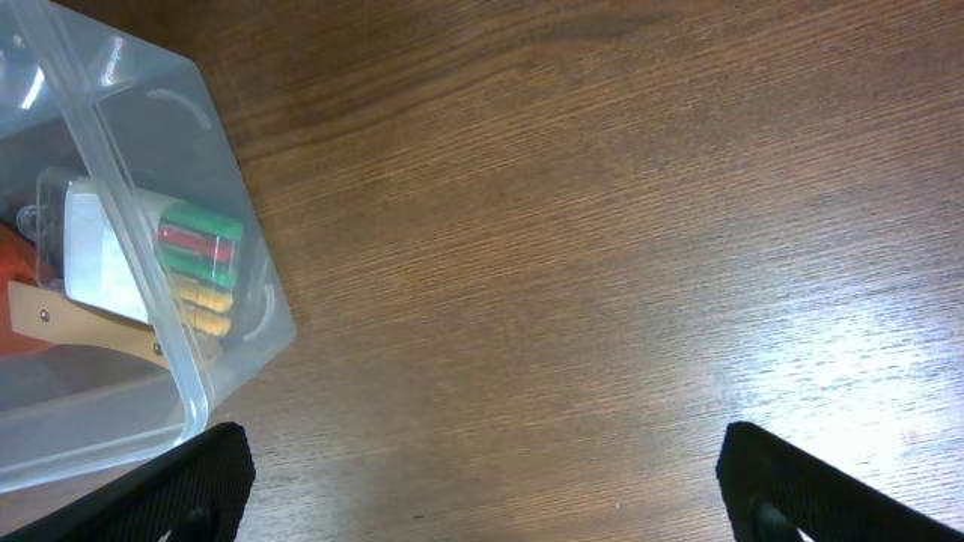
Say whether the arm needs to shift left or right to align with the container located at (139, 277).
Left.

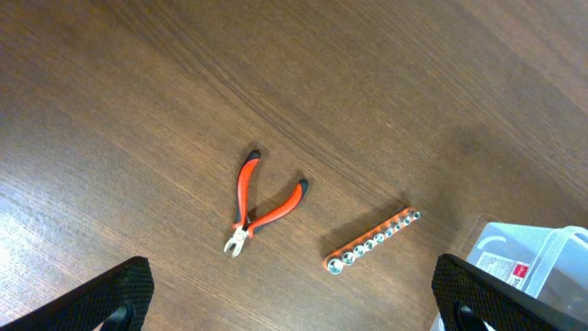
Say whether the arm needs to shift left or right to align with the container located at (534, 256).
Right.

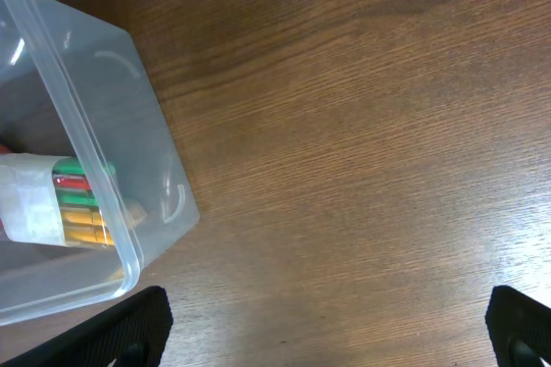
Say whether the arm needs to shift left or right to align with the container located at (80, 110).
Left.

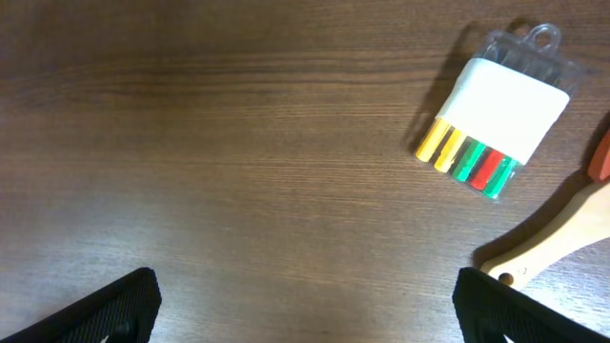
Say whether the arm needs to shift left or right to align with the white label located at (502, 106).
Right.

